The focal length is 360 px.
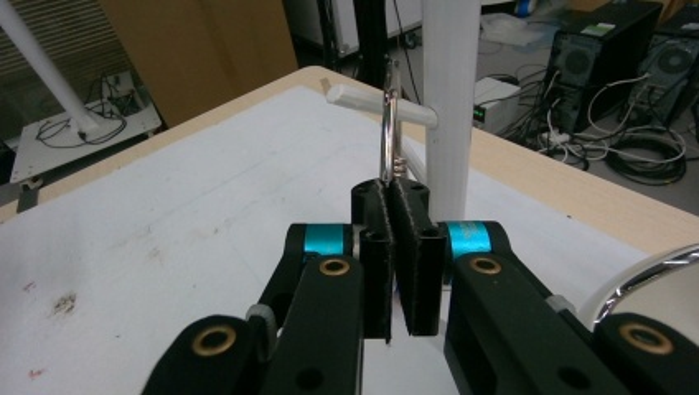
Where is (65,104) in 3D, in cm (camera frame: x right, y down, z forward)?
(-138.3, -45.2, 173.2)

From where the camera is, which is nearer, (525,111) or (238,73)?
(525,111)

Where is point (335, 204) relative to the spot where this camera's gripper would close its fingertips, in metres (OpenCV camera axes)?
(-0.021, 0.000, 0.204)

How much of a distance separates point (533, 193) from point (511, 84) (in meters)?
1.48

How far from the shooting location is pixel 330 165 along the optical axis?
1.189 feet

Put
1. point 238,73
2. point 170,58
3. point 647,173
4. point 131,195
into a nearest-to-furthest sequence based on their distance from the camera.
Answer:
point 131,195
point 647,173
point 170,58
point 238,73

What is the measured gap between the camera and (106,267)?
1.006 ft

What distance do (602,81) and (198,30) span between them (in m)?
1.65

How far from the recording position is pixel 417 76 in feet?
6.37

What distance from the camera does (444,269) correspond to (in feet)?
0.26

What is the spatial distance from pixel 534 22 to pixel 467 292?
8.705ft

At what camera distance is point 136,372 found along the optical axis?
0.23 m

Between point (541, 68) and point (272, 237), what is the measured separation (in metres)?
1.90

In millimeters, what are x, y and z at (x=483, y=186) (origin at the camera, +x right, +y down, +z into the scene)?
(113, -9, 300)

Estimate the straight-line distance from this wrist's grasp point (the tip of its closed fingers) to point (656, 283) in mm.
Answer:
101

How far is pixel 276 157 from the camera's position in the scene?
0.39 meters

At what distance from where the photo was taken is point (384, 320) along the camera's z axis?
8.1cm

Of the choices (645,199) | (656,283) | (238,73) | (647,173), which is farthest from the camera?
(238,73)

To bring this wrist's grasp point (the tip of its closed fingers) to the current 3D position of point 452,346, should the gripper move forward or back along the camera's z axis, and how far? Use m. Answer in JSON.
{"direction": "back", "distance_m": 0.037}

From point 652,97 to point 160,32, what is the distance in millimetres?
1960

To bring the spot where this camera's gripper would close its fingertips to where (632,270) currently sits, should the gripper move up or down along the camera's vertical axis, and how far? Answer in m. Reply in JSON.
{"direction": "down", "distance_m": 0.020}

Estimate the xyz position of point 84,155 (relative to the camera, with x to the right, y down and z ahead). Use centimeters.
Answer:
(-122.1, -19.2, 164.4)

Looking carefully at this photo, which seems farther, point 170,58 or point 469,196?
point 170,58

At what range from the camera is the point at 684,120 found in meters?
1.32

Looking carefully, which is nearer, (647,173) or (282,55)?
(647,173)

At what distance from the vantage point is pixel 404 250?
0.09 meters

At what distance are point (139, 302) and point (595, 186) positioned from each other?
372mm
